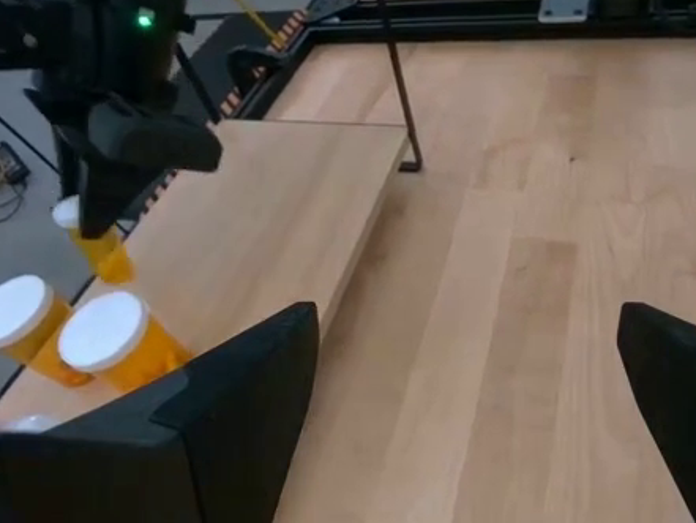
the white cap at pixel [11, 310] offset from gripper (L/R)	left: 24.1 centimetres
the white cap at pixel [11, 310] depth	28.4 centimetres
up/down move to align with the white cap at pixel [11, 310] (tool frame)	down: 7.7 centimetres
